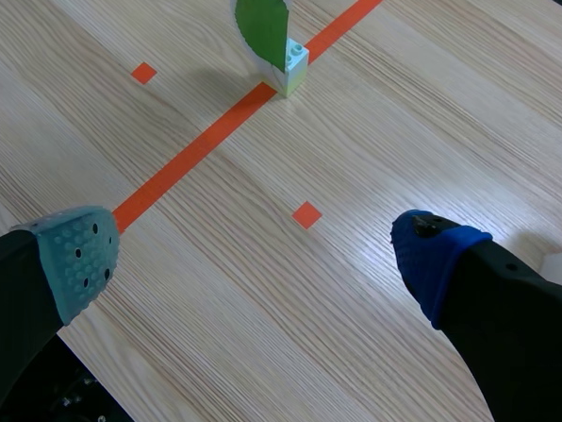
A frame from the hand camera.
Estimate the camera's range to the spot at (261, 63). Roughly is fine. 14in.
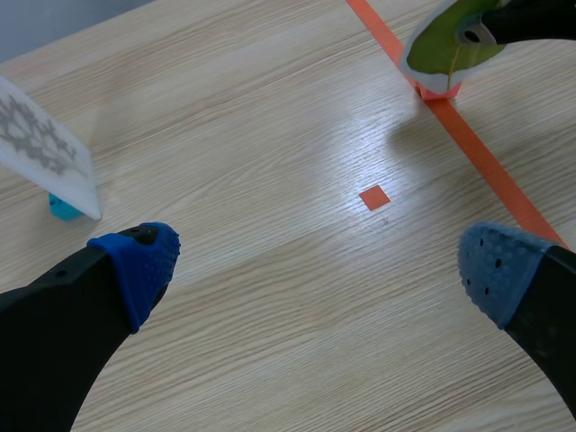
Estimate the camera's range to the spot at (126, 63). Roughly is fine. 17in.
